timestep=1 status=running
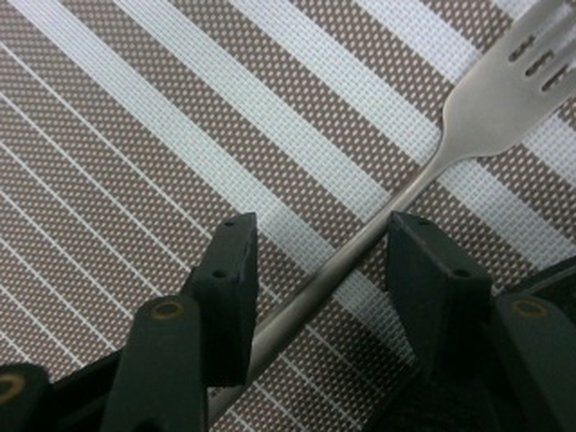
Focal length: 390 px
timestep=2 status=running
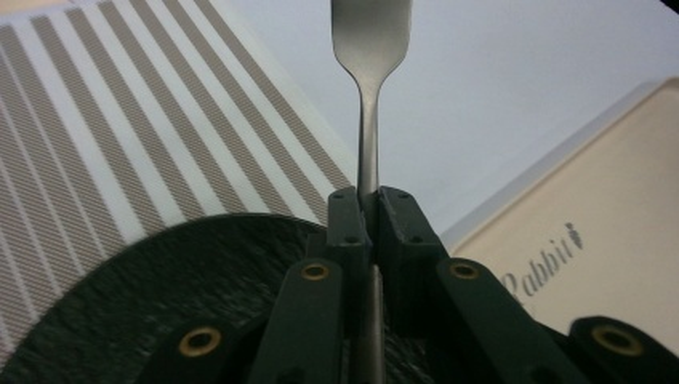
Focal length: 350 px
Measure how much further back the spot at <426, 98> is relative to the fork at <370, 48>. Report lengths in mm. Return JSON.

{"result_mm": 196}

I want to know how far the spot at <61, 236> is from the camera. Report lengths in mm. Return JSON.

{"result_mm": 193}

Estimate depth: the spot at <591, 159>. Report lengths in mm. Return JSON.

{"result_mm": 291}

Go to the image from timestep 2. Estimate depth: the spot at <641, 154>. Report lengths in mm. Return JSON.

{"result_mm": 306}

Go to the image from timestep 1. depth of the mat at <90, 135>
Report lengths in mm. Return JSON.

{"result_mm": 130}

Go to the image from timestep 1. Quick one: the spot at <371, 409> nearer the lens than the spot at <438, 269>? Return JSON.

{"result": false}

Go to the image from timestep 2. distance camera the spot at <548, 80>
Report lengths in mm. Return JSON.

{"result_mm": 333}

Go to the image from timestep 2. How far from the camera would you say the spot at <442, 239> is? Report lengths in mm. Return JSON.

{"result_mm": 236}

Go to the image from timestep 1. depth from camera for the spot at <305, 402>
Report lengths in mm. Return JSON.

{"result_mm": 124}

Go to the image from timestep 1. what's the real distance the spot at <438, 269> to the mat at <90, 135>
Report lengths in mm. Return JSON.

{"result_mm": 116}

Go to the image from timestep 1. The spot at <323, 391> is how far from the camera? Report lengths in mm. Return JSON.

{"result_mm": 123}

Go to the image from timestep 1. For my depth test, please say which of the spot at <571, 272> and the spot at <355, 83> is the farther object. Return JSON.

{"result": "spot at <355, 83>"}

